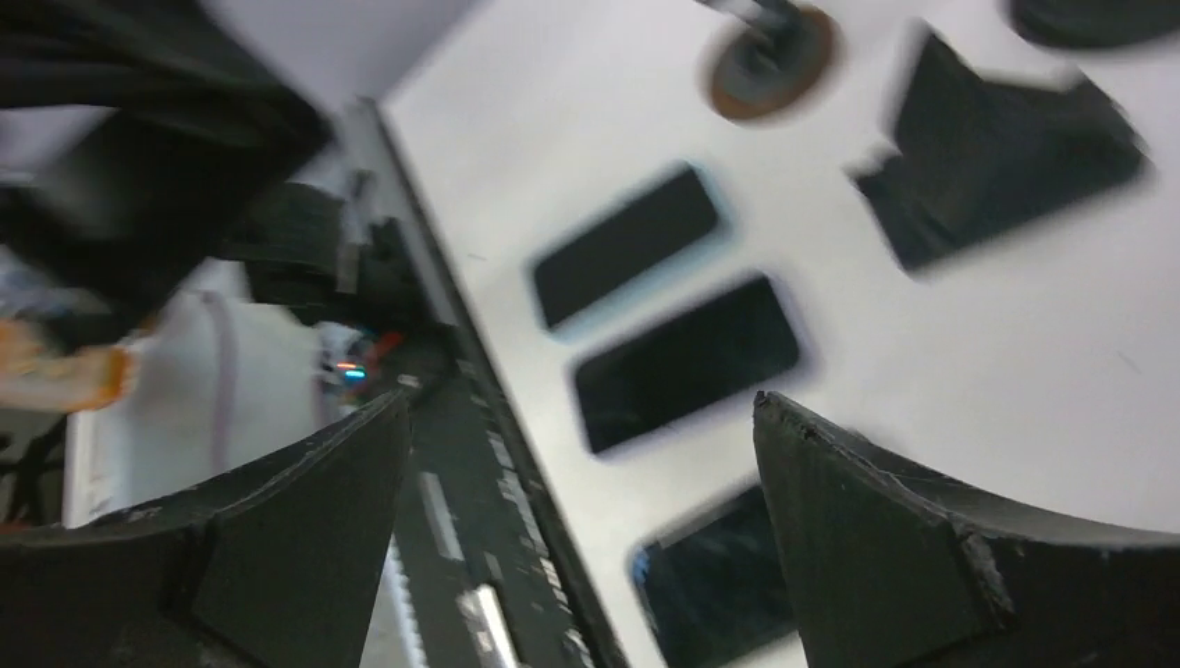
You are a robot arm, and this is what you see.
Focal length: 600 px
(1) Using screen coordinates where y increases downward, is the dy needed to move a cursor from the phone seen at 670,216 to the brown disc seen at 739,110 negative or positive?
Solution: Negative.
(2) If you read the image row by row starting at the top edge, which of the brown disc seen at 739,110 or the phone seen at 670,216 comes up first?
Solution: The brown disc.
